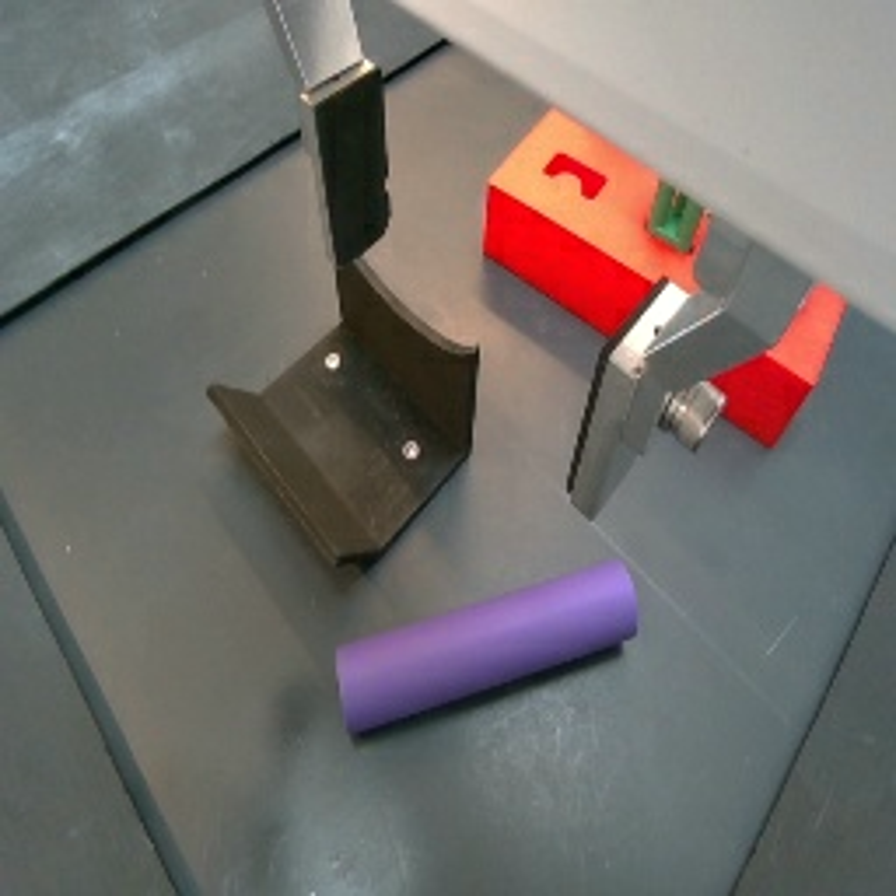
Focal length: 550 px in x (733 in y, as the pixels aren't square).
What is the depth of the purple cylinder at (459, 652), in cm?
26.3
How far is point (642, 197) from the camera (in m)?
0.382
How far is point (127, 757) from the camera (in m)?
0.267
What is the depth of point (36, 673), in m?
0.265
